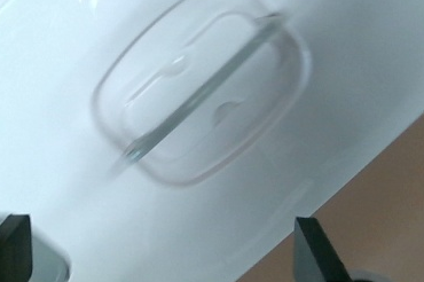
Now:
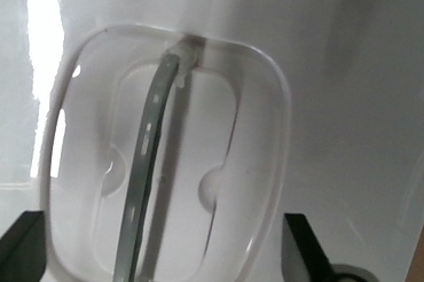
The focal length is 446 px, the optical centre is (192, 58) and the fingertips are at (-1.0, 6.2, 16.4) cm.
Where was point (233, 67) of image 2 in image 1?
[285, 51]
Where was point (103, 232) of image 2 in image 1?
[141, 101]
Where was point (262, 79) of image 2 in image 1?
[292, 69]
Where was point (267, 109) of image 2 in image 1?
[282, 88]
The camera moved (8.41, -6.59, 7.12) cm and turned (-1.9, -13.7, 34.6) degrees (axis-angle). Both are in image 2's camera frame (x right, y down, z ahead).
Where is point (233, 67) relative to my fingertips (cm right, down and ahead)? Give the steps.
In image 1: (285, 51)
Lens distortion: small
Corrected for the turn = (285, 51) rotated by (1.9, 13.7, -34.6) degrees = (371, -53)
Parallax in x = 371 - 233 = 138 px
Pixels from centre = 371 - 192 = 179 px
Depth = (focal length · move right - pixels from centre · move ahead) / parallax = (446 · 8.41 - 179 · 7.12) / 138 = (3750.86 - 1274.48) / 138 = 2476.38 / 138 = 17.9 cm
Right of the camera = (x - centre x) · depth / focal length = (233 - 192) · 17.9 / 446 = 1.6 cm
Down from the camera = (y - centre y) · depth / focal length = (67 - 58) · 17.9 / 446 = 0.4 cm
Offset = (right, down, depth) - fingertips = (1.6, 0.4, 17.9) - (-1.0, 6.2, 16.4) = (2.6, -5.8, 1.5) cm
Is that point where the fingertips would close? no
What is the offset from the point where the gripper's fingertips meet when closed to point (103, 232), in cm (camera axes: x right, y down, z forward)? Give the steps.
In image 1: (141, 101)
Lens distortion: small
Corrected for the turn = (141, 101) rotated by (1.9, 13.7, -34.6) degrees = (271, 77)
Parallax in x = 271 - 103 = 168 px
Pixels from centre = 271 - 192 = 79 px
Depth = (focal length · move right - pixels from centre · move ahead) / parallax = (446 · 8.41 - 79 · 7.12) / 168 = (3750.86 - 562.48) / 168 = 3188.38 / 168 = 19.0 cm
Right of the camera = (x - centre x) · depth / focal length = (103 - 192) · 19.0 / 446 = -3.8 cm
Down from the camera = (y - centre y) · depth / focal length = (232 - 58) · 19.0 / 446 = 7.4 cm
Offset = (right, down, depth) - fingertips = (-3.8, 7.4, 19.0) - (-1.0, 6.2, 16.4) = (-2.8, 1.2, 2.6) cm
Is that point where the fingertips would close? no
